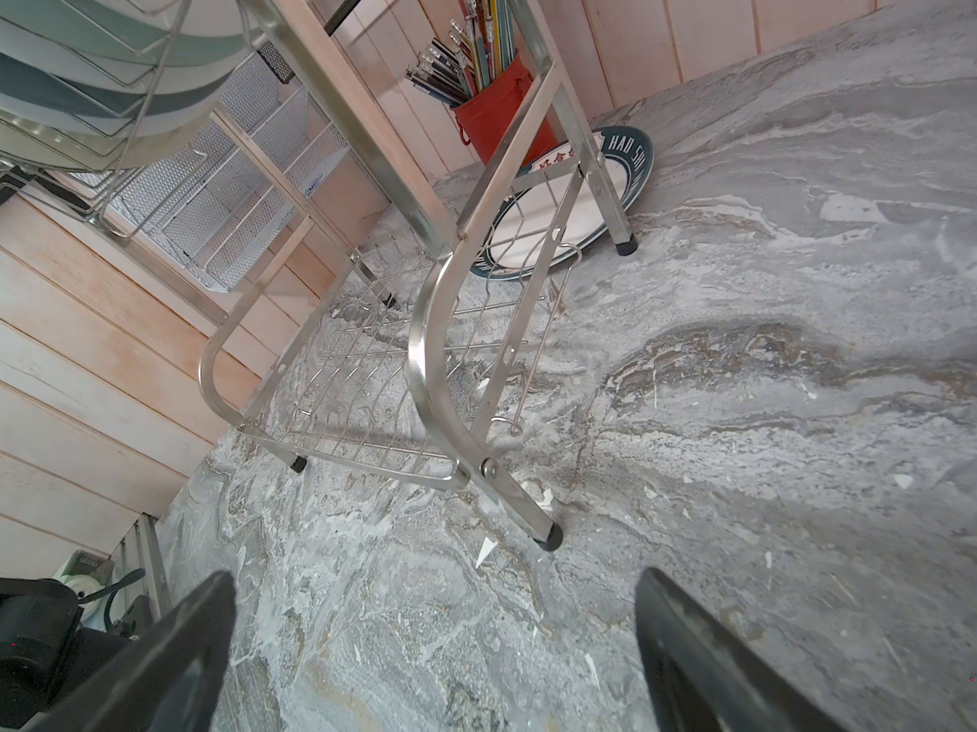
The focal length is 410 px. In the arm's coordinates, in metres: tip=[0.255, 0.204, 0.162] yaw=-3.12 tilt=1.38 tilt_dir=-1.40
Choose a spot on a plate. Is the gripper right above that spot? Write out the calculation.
Plate: at (626, 171)
Spot straight below the gripper: (638, 715)
Offset right in the picture ≈ 0.136 m (as if seen from straight overhead; perspective puts the point's pixel left of the landing spot)
Offset up in the picture ≈ 0.357 m
Picture right, in the arm's axes = (cos(yaw), sin(yaw)) = (cos(-3.12), sin(-3.12)) = (-1.000, -0.022)
Picture up, in the arm's axes = (-sin(yaw), cos(yaw)) = (0.022, -1.000)
Move = offset right * picture right + offset up * picture up = 0.136 * (-1.000, -0.022) + 0.357 * (0.022, -1.000) = (-0.128, -0.360) m
Goal = tip + move = (0.255, 0.204) + (-0.128, -0.360) = (0.127, -0.156) m
Distance to move = sqrt((-0.128)^2 + (-0.360)^2) = 0.382 m
Lined up (within 0.02 m)? 0.382 >= 0.02, so no
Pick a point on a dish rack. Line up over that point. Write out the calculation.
Dish rack: at (374, 379)
Spot straight below the gripper: (638, 715)
Offset right in the picture ≈ -0.183 m
Offset up in the picture ≈ 0.304 m
Picture right, in the arm's axes = (cos(yaw), sin(yaw)) = (cos(-3.12), sin(-3.12)) = (-1.000, -0.022)
Picture up, in the arm's axes = (-sin(yaw), cos(yaw)) = (0.022, -1.000)
Move = offset right * picture right + offset up * picture up = -0.183 * (-1.000, -0.022) + 0.304 * (0.022, -1.000) = (0.190, -0.300) m
Goal = tip + move = (0.255, 0.204) + (0.190, -0.300) = (0.445, -0.096) m
Distance to move = sqrt(0.190^2 + (-0.300)^2) = 0.355 m
Lined up to begin with (within 0.02 m)? 0.355 >= 0.02, so no
